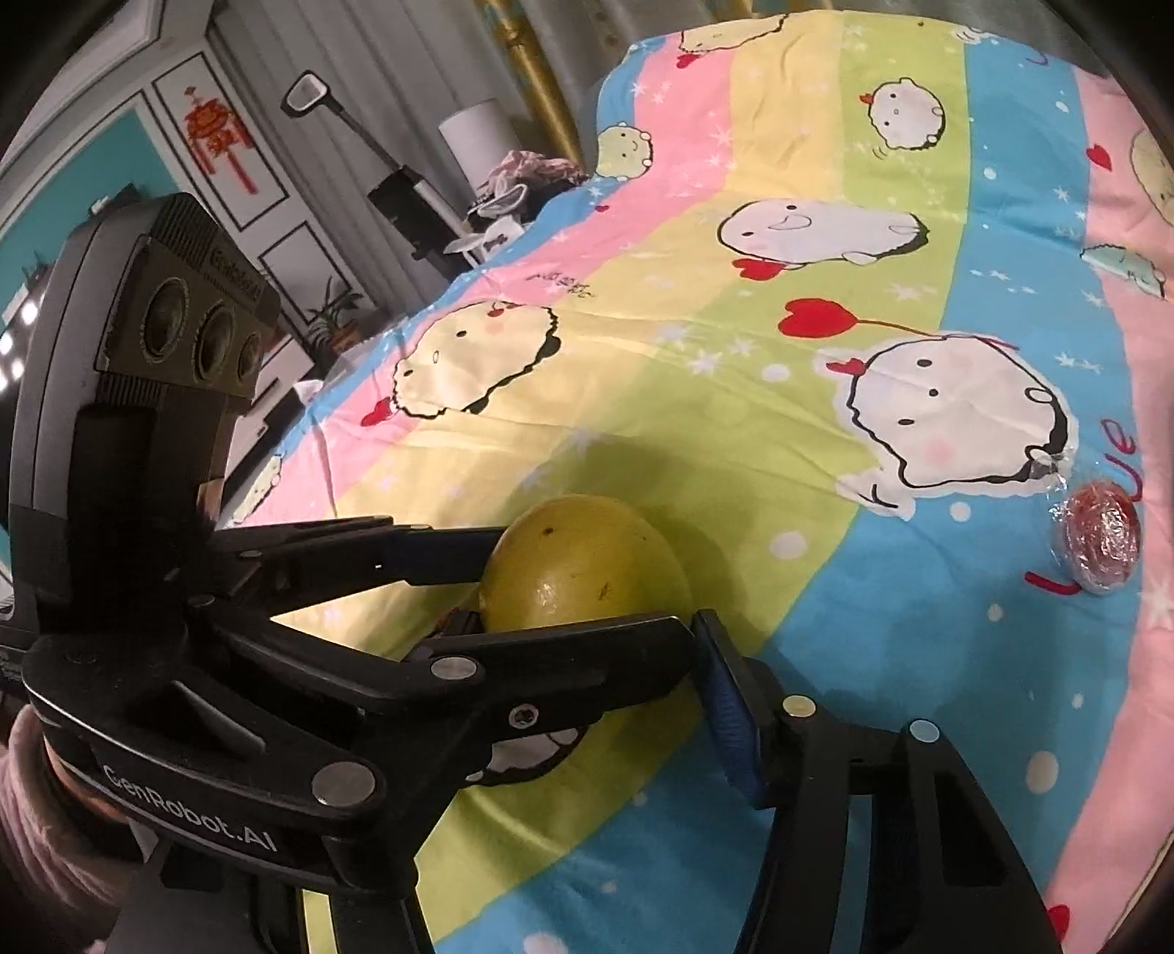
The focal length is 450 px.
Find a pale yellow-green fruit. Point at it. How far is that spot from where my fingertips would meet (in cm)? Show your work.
Where the fingertips would meet: pixel (587, 626), depth ≈ 12.9 cm
Pale yellow-green fruit: pixel (580, 558), depth ≈ 9.9 cm
Forward = object depth − fingertip depth = 9.9 − 12.9 = -3.0 cm
Right of the fingertips ≈ -0.2 cm
Down from the fingertips ≈ -2.4 cm
Straight-line distance = √(forward² + right² + down²) = √((-3.0)² + (-0.2)² + (-2.4)²) = 3.8 cm
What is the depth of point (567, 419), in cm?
21.5
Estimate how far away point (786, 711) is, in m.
0.072
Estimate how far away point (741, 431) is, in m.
0.167
